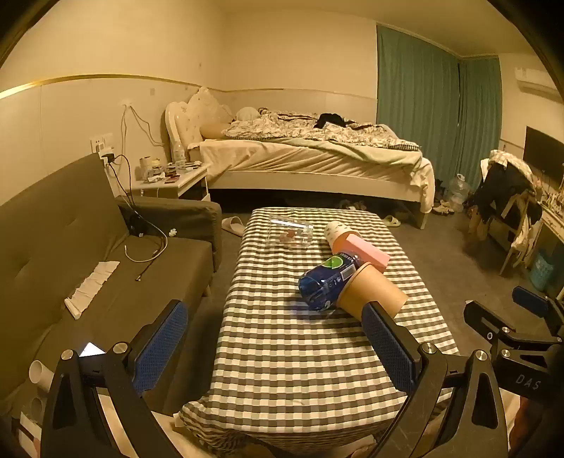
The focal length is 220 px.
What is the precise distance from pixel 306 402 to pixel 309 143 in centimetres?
151.4

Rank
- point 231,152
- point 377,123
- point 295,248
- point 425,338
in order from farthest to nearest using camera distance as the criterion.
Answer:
1. point 377,123
2. point 231,152
3. point 295,248
4. point 425,338

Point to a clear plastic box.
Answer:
(291,232)

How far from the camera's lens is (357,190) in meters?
1.495

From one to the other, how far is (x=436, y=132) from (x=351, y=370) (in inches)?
146.72

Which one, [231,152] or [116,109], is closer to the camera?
[116,109]

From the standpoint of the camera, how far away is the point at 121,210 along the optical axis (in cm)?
86.3

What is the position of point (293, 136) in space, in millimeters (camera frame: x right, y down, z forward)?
(145, -769, 1456)

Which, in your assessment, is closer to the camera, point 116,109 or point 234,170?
point 116,109

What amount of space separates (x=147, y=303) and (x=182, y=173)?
852mm

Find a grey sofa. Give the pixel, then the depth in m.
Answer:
(88, 253), 0.658 m

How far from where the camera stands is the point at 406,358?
0.208 ft

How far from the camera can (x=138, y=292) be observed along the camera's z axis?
61.7 centimetres

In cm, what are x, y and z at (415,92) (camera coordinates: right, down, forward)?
(209.1, -219.8, 210.7)

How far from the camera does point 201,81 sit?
1.750 m

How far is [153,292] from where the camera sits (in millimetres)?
625

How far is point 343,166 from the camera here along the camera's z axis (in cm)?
143.3

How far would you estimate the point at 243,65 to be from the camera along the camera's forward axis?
86.71 inches

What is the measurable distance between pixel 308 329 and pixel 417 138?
348.9cm
